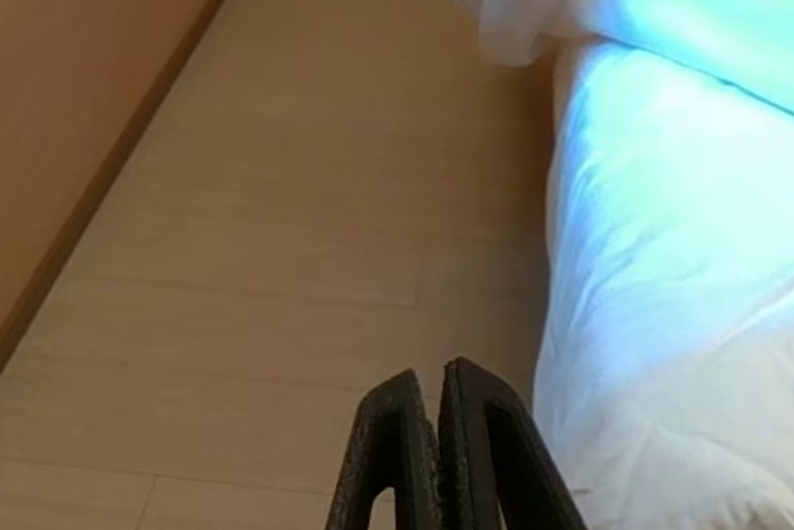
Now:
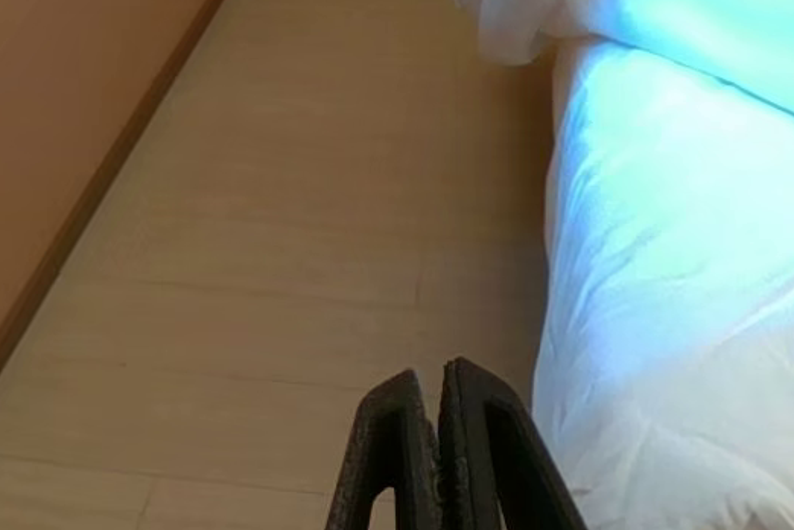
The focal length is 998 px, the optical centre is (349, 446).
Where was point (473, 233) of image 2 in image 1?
[474, 234]
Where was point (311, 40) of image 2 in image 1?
[311, 40]
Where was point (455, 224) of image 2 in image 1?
[456, 225]
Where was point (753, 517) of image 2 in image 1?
[754, 516]
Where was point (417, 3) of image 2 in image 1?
[418, 4]
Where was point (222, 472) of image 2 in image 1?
[223, 472]
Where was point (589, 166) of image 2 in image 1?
[590, 167]
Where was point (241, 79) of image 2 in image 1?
[241, 80]
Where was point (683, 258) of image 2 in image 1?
[685, 258]
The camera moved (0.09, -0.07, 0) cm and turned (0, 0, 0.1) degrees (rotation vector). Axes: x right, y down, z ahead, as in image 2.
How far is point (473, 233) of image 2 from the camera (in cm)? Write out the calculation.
Same point in image 1: (474, 234)
Lens distortion: small
Without the rotation = (474, 234) rotated by (0, 0, -0.1) degrees = (474, 234)
Shift in x = 474 - 473 = 1 px, too small to triangulate
Depth ≈ 158.9 cm
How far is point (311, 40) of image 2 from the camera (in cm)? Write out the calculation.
Same point in image 1: (311, 40)
Lens distortion: small
Without the rotation = (311, 40) rotated by (0, 0, -0.1) degrees = (310, 40)
Shift in x = 310 - 311 = -1 px, too small to triangulate
Depth ≈ 210.0 cm
